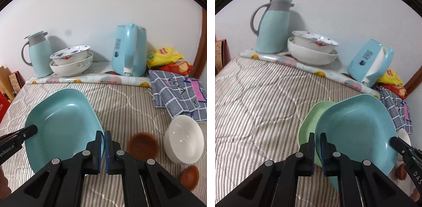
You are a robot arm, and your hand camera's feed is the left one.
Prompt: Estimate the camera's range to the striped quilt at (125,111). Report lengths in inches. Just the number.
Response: 10.8

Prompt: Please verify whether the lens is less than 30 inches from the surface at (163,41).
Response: Yes

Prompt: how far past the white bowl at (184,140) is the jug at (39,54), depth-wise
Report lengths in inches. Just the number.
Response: 6.0

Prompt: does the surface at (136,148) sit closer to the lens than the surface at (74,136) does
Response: No

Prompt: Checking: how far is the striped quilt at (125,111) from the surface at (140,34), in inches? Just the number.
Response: 10.3

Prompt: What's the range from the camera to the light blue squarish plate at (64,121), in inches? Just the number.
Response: 6.5

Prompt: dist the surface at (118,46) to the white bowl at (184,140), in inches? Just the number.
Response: 14.6

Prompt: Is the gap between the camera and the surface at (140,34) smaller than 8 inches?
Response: No

